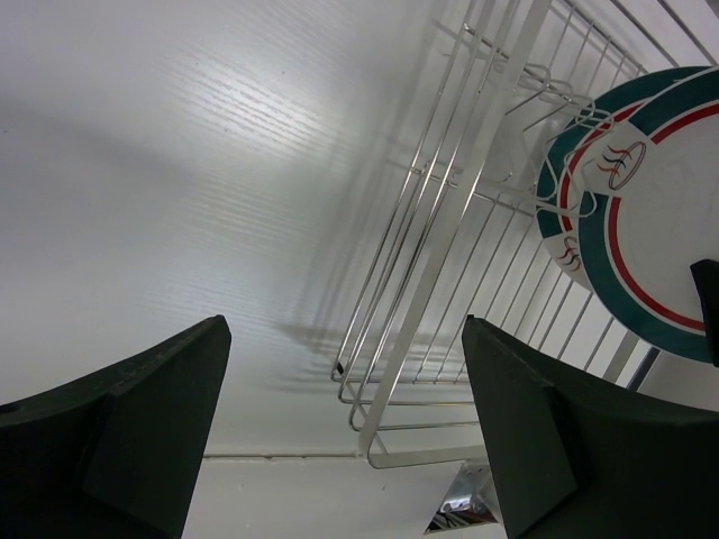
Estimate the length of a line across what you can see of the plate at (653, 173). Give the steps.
True size ≈ 19.1 cm
Edge pixels: (648, 101), (648, 341)
Size in the image = 341 - 101 = 240 px
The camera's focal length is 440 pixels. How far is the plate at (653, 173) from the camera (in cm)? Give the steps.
Distance from the camera = focal length × true size / size in the image = 440 × 19.1 / 240 = 35.0 cm
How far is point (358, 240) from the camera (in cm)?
37.2
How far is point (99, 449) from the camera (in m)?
0.077
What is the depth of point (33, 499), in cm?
6.3
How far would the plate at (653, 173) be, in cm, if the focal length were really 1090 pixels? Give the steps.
Distance from the camera = focal length × true size / size in the image = 1090 × 19.1 / 240 = 86.7 cm
